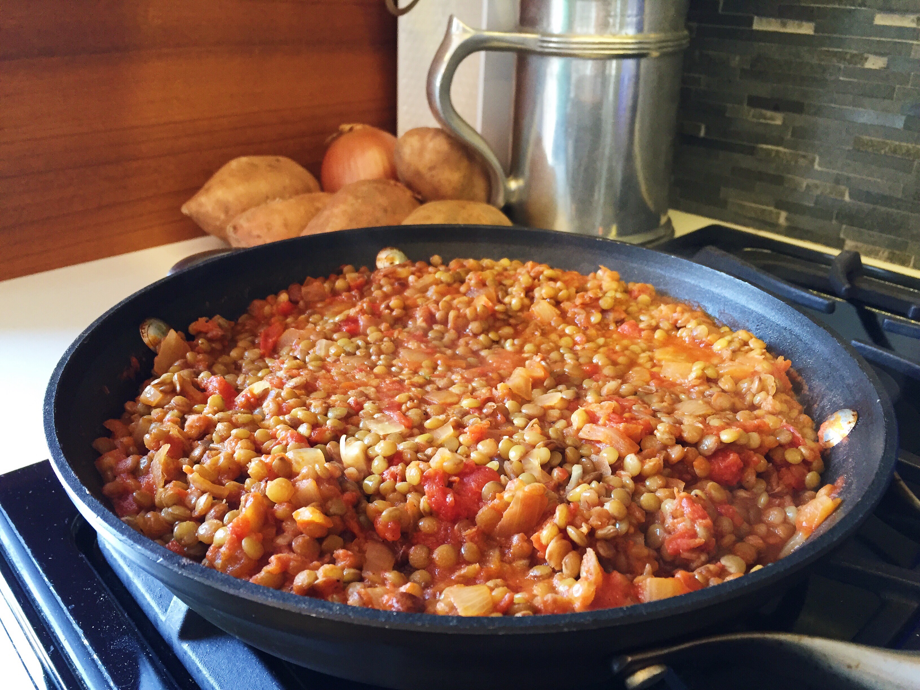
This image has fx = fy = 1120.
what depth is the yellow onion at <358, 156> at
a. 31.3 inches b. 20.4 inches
a. 31.3 inches
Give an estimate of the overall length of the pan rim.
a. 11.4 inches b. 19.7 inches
a. 11.4 inches
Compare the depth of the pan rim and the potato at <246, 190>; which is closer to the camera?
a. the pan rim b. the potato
a. the pan rim
